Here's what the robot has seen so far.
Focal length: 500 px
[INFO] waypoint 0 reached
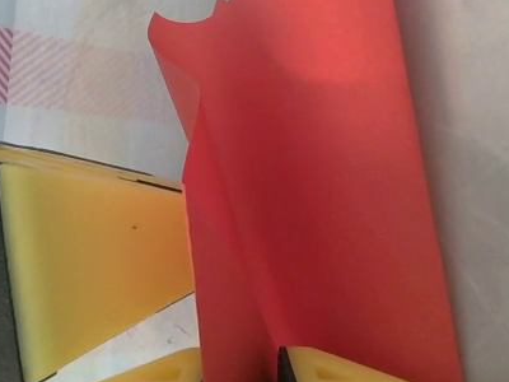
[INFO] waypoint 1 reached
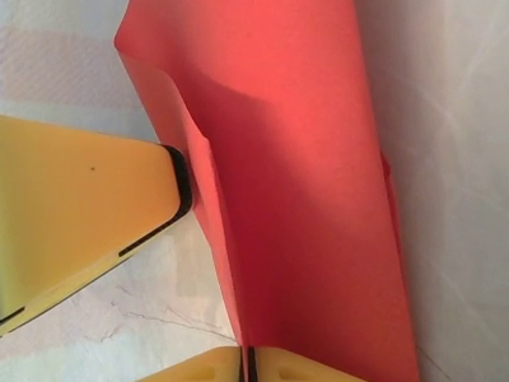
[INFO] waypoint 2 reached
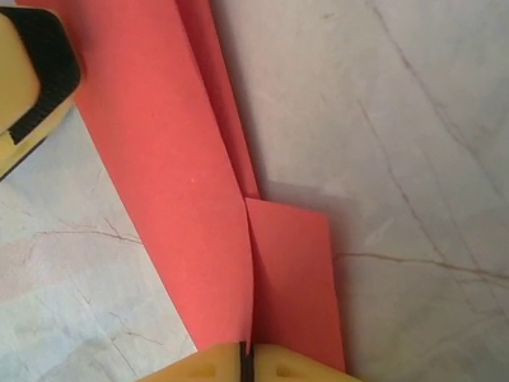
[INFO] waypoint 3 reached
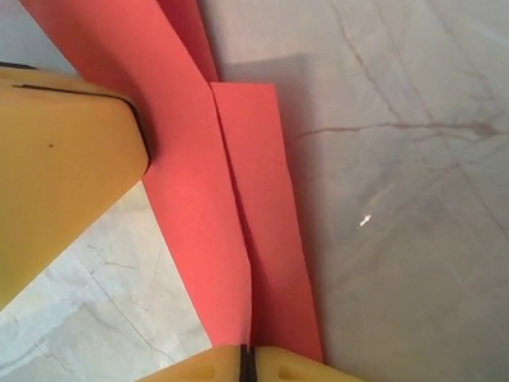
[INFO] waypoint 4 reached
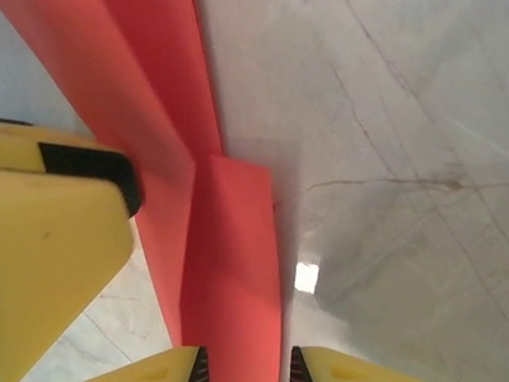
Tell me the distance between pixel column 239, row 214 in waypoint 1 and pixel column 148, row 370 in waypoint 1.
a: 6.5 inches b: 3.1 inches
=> b
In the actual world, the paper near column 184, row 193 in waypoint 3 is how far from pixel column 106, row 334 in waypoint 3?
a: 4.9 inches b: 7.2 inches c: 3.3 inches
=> c
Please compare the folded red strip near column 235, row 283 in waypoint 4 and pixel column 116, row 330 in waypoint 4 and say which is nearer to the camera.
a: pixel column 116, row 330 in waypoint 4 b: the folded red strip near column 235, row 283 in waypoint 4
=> b
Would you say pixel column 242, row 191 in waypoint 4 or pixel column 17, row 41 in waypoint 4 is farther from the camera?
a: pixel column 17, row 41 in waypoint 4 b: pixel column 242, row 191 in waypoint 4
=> a
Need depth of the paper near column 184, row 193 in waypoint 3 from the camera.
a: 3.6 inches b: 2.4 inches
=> a
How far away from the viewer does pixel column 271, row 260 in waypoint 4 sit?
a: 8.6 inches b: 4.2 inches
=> b
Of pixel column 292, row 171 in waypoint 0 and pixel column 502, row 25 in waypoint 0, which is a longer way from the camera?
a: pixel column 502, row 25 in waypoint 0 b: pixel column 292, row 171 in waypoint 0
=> b
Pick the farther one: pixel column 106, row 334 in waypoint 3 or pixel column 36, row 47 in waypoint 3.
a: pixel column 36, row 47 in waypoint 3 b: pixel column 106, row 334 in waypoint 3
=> b
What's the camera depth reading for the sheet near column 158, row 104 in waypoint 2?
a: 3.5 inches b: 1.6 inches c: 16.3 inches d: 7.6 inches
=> a
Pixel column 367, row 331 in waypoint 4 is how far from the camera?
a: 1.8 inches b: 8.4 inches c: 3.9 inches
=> c
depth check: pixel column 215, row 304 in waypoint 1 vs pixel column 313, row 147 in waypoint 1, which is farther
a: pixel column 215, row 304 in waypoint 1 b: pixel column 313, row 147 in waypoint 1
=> a
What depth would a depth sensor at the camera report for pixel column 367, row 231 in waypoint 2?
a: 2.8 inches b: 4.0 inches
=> a
